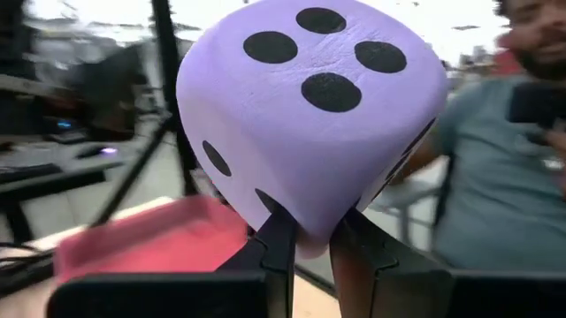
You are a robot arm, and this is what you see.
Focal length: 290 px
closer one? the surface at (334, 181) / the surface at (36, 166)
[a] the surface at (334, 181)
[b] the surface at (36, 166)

a

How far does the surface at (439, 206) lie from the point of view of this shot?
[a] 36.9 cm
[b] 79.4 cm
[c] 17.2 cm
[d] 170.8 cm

b

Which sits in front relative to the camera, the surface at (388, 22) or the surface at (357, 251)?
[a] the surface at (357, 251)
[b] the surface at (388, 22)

a

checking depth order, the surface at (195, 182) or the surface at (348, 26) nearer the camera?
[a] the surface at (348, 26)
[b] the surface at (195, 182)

a

